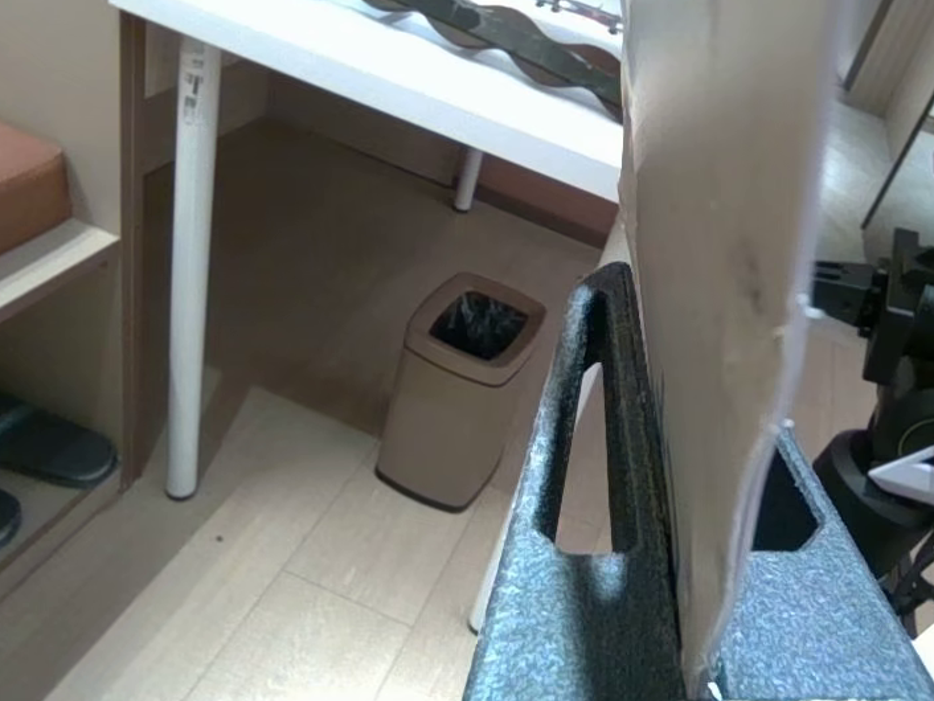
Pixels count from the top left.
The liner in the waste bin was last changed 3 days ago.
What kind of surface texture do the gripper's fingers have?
Grainy and speckled
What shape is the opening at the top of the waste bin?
The opening is a square with rounded corners.
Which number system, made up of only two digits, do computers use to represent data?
Binary
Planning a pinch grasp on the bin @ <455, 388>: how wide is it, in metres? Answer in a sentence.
The bin @ <455, 388> is approximately 0.173 meters in width.
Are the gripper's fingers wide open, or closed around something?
They are closed around something flat and beige.
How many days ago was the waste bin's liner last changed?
It was last changed 3 days ago.
